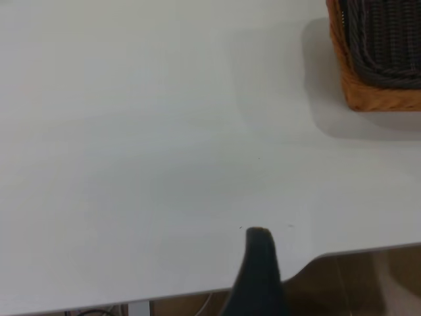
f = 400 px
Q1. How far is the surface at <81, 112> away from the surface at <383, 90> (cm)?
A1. 39.0 cm

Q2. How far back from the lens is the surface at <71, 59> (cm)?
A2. 59.9 cm

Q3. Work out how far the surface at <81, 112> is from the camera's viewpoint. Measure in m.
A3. 0.561 m

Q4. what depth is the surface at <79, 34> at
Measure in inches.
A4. 24.3 in

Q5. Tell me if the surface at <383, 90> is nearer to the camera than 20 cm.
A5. no

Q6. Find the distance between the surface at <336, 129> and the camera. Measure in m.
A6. 0.546 m

